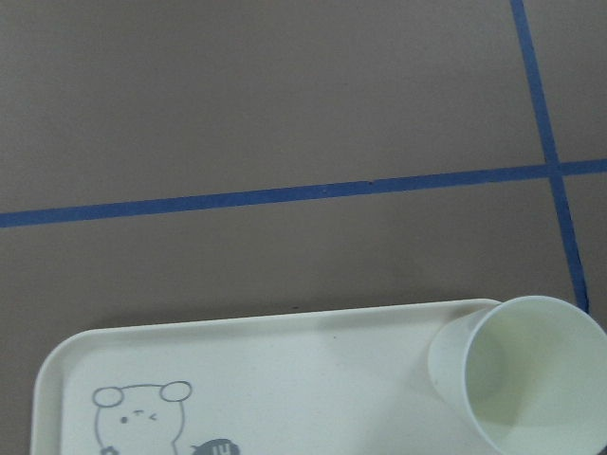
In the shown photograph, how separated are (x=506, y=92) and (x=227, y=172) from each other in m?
0.214

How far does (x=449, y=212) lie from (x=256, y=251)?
0.136m

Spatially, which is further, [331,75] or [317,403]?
[331,75]

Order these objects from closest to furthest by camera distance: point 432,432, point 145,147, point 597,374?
point 597,374, point 432,432, point 145,147

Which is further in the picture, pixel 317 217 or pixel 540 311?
pixel 317 217

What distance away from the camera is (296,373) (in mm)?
279

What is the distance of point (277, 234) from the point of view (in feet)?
0.980

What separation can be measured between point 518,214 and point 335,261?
5.24 inches

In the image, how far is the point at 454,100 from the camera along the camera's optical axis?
1.063ft

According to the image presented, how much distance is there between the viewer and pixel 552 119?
324 millimetres

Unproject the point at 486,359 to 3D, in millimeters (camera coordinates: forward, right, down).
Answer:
(284, 117, 84)

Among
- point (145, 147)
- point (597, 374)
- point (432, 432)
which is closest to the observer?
point (597, 374)

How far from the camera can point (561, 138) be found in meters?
0.321

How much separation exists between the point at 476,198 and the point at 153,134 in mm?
231

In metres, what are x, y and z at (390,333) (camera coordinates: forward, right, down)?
(0.286, 0.056, 0.067)

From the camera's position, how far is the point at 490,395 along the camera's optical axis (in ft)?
0.918

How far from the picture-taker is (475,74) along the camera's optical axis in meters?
0.329

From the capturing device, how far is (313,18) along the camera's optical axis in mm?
333

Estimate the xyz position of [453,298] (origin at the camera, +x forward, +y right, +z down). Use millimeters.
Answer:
(294, 100, 45)

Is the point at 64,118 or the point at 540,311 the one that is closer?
the point at 540,311

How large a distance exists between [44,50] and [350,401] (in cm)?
32.6

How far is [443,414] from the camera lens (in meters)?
0.277

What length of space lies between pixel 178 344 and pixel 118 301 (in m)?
0.049
